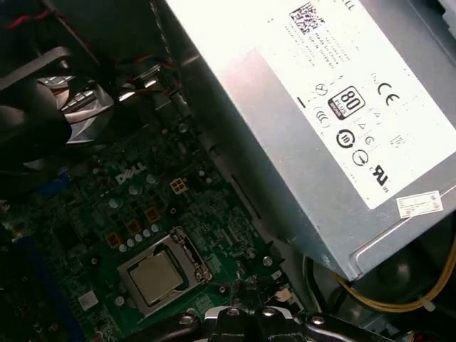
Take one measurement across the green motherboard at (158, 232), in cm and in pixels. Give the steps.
Physical span ≈ 17.8 cm
Edge pixels: (31, 263), (247, 211)
Span in the image = √((247 − 31)² + (263 − 211)²) = 222 px
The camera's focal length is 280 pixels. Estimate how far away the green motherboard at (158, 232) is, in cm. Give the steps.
Distance from the camera = focal length × physical span / span in the image = 280 × 17.8 / 222 = 22.5 cm
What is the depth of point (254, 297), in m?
0.129
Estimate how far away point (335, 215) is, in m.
0.097
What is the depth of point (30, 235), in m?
0.232
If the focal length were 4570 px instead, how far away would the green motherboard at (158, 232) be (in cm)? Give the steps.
Distance from the camera = focal length × physical span / span in the image = 4570 × 17.8 / 222 = 366.4 cm
